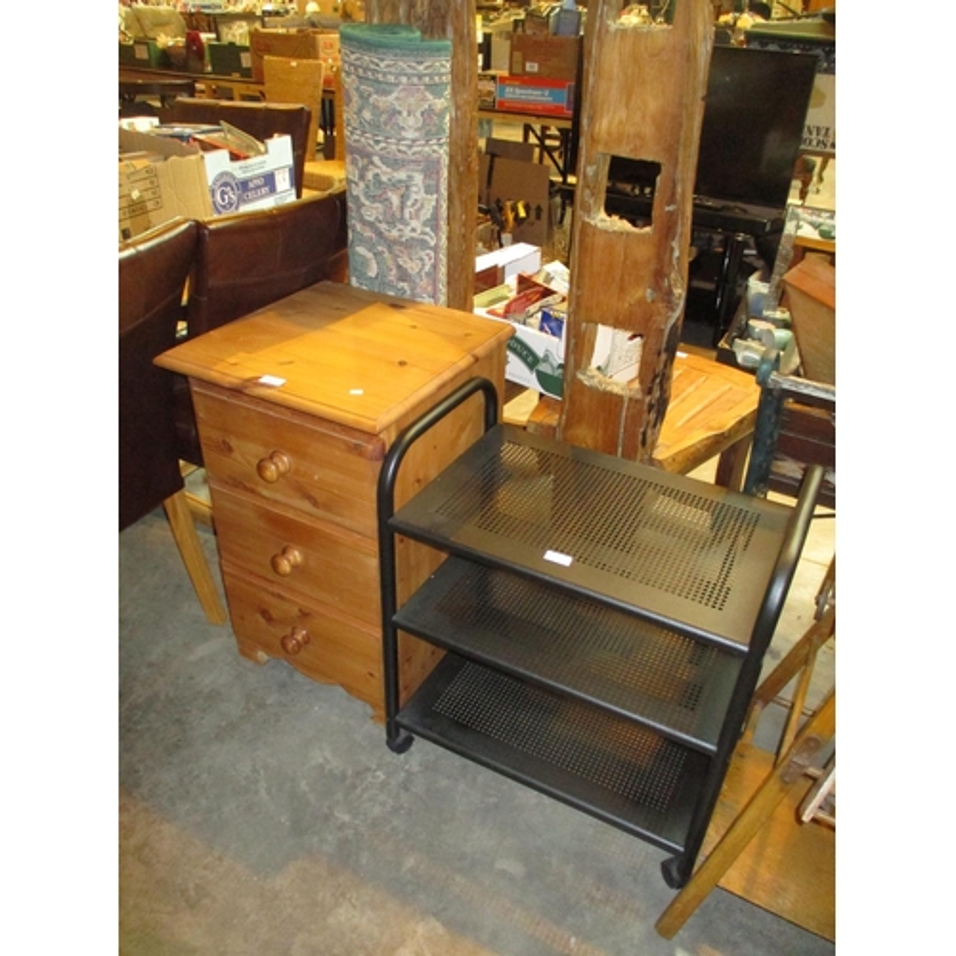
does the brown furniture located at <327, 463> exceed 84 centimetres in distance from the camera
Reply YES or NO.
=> YES
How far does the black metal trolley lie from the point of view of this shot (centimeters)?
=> Approx. 204 centimetres
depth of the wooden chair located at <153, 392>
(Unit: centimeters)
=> Approx. 221 centimetres
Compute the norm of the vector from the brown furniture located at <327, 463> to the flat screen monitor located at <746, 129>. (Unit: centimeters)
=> Approx. 219 centimetres
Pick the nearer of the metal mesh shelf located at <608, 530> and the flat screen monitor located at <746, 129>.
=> The metal mesh shelf
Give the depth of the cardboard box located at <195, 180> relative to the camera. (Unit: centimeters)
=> Approx. 258 centimetres
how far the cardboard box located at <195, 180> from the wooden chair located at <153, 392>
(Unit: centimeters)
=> Approx. 63 centimetres
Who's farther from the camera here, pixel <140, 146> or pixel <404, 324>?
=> Pixel <140, 146>
